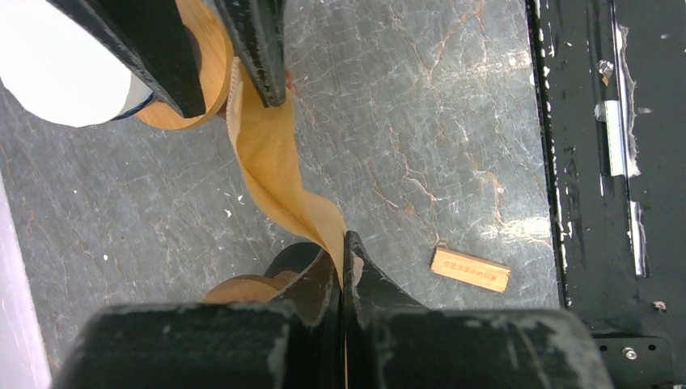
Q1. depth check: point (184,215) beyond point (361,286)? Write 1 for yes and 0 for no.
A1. 1

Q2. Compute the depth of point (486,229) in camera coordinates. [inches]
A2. 14.1

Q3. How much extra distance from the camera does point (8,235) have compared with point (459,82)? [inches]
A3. 6.3

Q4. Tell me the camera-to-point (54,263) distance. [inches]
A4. 19.5

